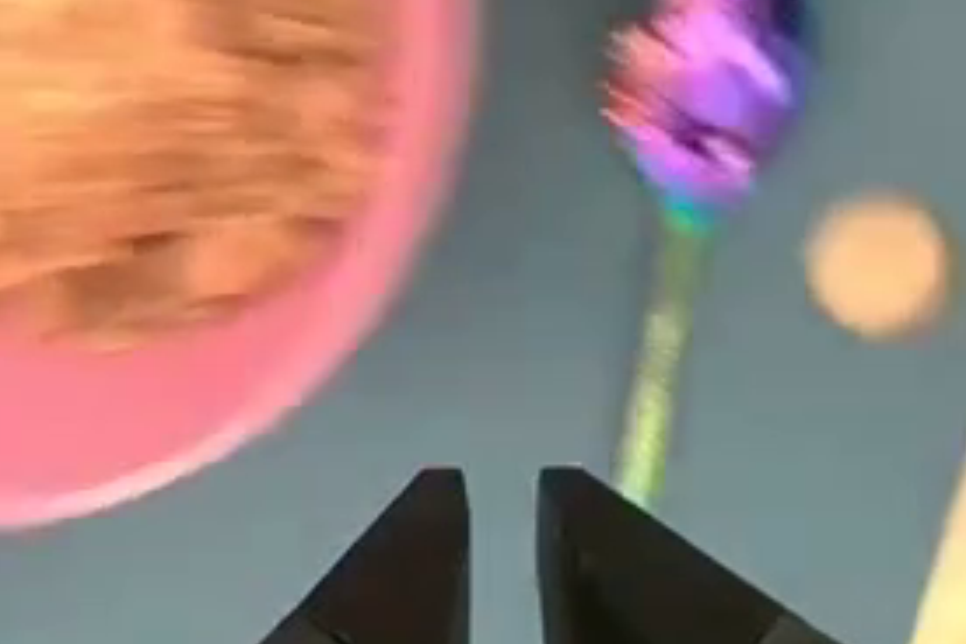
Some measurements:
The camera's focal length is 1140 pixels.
Camera-to-small pale disc seen at 876,253 range in cm? A rough figure will do. Don't use digits.
=> twenty centimetres
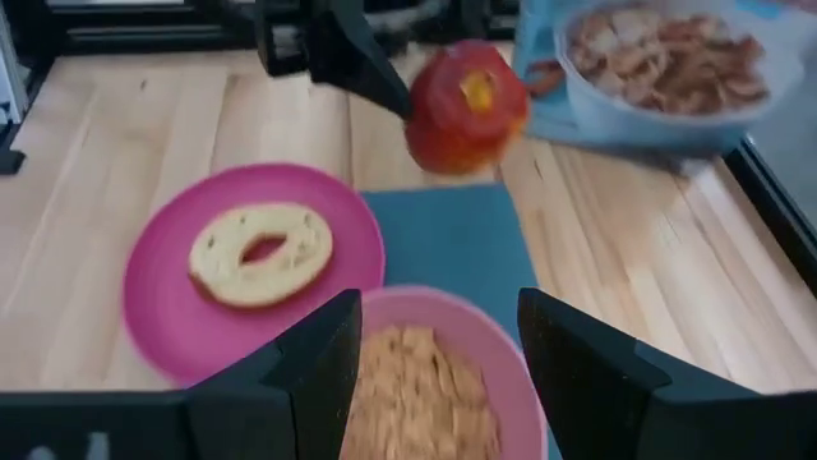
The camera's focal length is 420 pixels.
Camera-to-apple seen at 469,93 range in cm? A rough figure will do. Don't use digits.
=> twenty-two centimetres
